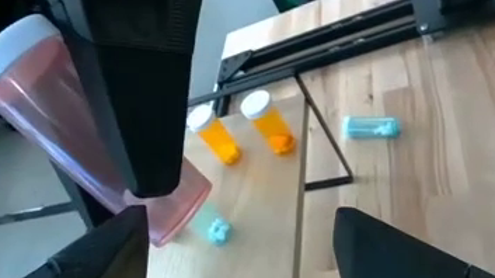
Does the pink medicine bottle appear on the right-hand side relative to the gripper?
No
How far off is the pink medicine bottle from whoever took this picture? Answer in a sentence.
Its depth is about 0.113 m.
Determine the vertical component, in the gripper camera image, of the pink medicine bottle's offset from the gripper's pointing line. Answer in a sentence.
Moving 0.022 m up aligns it.
